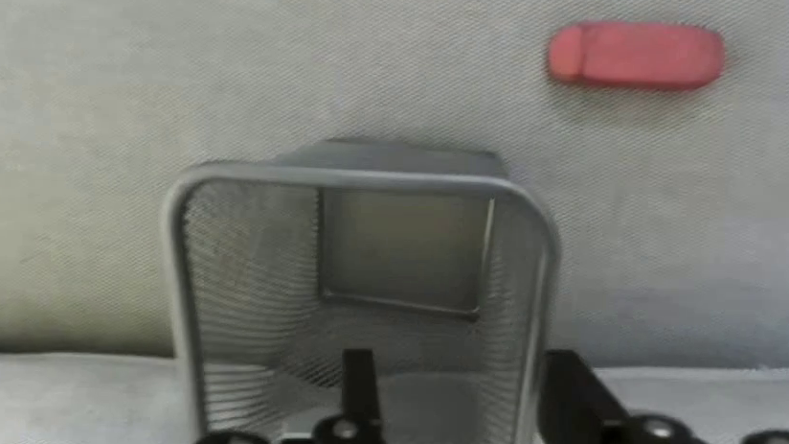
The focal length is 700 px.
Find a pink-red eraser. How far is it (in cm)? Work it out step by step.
Pixel: (639, 55)
Opposite edges: (548, 49), (725, 60)
Size in the image = √((725 - 548)² + (60 - 49)²) = 177 px
Actual size ≈ 6.1 cm
Distance = focal length · actual size / size in the image = 700 · 6.1 / 177 = 24.1 cm
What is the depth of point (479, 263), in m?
0.286
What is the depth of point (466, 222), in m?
0.281
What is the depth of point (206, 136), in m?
0.290
